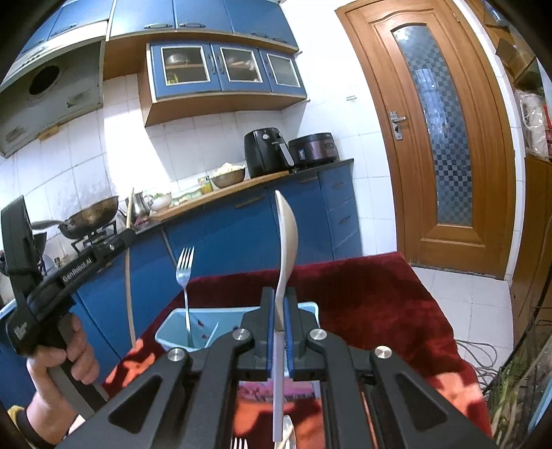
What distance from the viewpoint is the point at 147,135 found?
0.929 metres

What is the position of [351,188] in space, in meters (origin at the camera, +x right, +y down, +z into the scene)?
(0.518, -0.353, 1.373)

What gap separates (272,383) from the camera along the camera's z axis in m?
0.185

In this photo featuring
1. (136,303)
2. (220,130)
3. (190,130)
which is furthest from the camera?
(220,130)

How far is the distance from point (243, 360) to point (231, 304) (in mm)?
378

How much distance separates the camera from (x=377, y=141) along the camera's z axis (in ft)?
3.718

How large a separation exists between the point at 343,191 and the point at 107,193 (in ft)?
4.604

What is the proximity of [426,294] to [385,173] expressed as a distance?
1.145m

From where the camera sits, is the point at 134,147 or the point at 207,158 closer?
the point at 134,147

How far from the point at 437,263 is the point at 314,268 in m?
1.177

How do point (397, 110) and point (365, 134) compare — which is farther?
point (365, 134)

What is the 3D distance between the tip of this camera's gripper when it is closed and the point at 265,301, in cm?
2.7

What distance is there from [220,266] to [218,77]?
967mm

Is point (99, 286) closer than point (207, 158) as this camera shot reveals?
Yes

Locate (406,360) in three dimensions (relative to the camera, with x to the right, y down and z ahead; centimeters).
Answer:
(16.8, 15.5, 20.2)

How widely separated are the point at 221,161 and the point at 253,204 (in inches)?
23.49

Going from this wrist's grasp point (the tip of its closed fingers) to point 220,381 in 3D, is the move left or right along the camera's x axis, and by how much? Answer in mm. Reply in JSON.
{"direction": "left", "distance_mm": 19}

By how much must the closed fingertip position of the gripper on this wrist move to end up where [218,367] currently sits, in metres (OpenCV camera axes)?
(-0.021, 0.007, -0.069)

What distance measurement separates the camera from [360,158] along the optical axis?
4.177 feet

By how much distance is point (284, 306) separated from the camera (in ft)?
0.344

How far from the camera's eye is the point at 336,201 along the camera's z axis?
126.1cm

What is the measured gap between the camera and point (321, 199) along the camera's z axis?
1.159 meters

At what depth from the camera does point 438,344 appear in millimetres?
191

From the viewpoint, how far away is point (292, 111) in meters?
1.461

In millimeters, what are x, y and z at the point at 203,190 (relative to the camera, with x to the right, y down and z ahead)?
(-410, -273, 1111)

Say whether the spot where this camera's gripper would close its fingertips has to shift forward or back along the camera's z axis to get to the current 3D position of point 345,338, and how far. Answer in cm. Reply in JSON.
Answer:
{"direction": "forward", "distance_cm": 13.9}

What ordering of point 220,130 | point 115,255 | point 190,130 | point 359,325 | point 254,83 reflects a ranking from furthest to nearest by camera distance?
point 220,130 → point 190,130 → point 254,83 → point 359,325 → point 115,255
